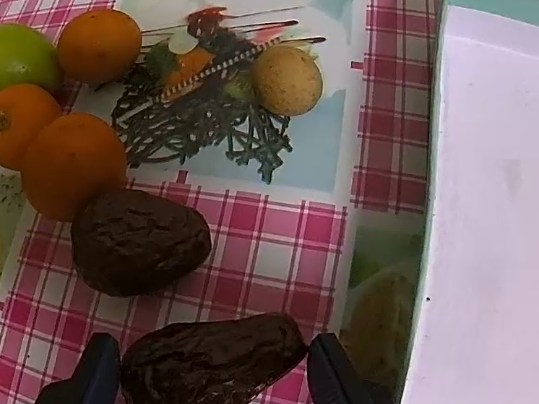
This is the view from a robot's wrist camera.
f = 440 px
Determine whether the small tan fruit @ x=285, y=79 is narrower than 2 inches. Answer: Yes
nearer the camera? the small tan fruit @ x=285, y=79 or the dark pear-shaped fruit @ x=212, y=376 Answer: The dark pear-shaped fruit
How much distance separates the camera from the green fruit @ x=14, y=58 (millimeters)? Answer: ~168 millimeters
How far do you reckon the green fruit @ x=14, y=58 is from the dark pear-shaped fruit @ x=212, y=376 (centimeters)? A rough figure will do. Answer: ~15 centimeters
